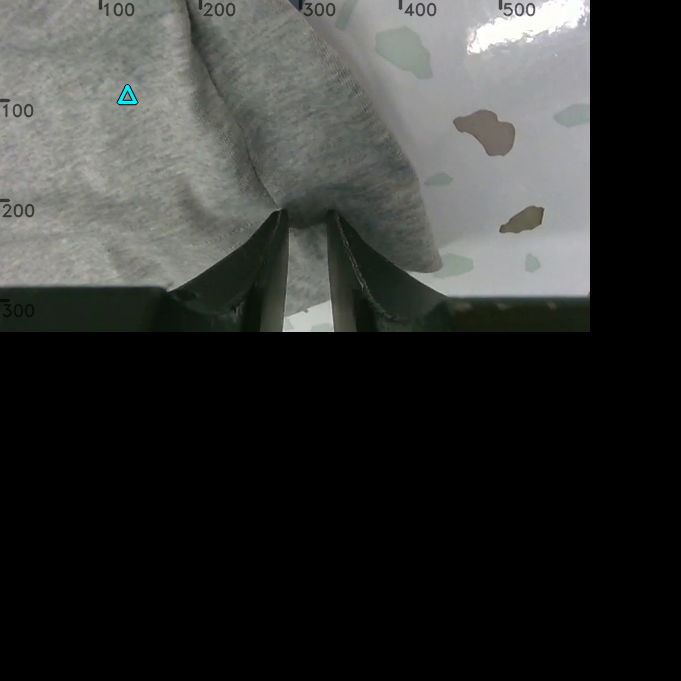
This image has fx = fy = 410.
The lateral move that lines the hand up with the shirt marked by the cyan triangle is 6.1 cm to the left.
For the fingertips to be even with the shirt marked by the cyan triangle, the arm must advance 2.7 cm.
